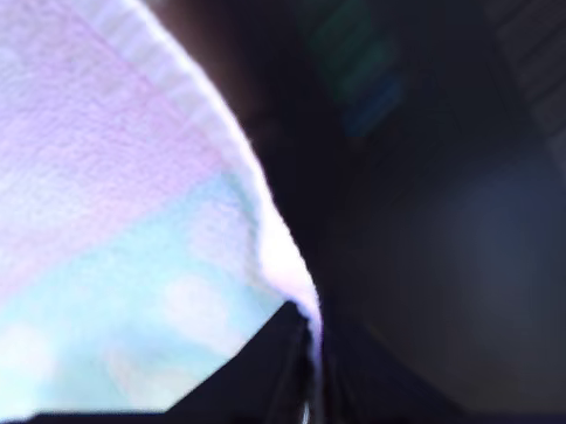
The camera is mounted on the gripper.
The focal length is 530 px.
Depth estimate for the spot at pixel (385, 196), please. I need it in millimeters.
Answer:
301 millimeters
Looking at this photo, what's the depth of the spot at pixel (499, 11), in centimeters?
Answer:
24 centimeters
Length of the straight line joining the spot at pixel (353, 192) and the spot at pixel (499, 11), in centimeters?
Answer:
12 centimeters
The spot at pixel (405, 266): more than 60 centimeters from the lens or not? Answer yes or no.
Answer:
no
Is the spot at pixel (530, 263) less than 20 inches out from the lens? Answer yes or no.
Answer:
yes
